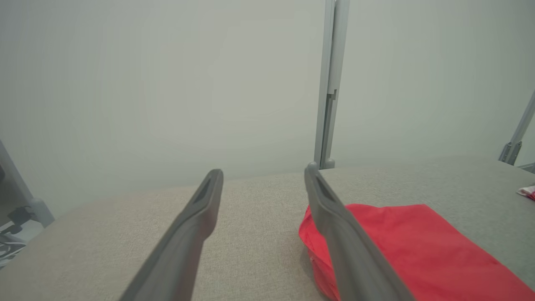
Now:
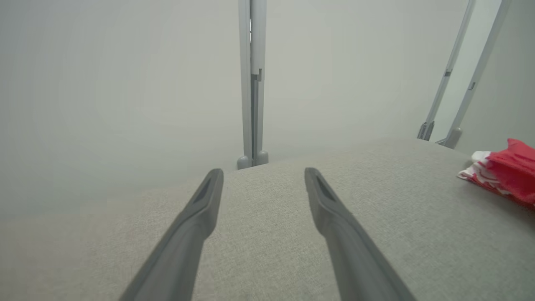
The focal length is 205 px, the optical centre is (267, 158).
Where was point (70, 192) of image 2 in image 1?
[189, 174]
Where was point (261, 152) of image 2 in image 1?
[328, 159]
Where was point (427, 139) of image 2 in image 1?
[511, 160]
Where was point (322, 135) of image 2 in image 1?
[388, 148]
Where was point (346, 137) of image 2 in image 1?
[413, 152]
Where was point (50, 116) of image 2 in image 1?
[188, 122]
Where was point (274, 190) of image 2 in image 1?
[346, 184]
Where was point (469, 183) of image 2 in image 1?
[527, 199]
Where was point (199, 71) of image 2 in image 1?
[287, 92]
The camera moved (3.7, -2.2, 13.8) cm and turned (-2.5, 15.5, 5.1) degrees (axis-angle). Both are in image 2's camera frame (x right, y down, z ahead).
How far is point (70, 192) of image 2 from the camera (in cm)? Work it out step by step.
In image 1: (189, 174)
Lens distortion: too large to triangulate
Estimated depth ≈ 48.3 cm
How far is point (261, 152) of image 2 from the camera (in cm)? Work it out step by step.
In image 1: (328, 159)
Lens distortion: small
Corrected for the turn = (328, 159) rotated by (2.5, -15.5, -5.1) degrees = (270, 147)
Shift in x = 270 − 261 = 9 px, too small to triangulate
Estimated depth ≈ 70.6 cm
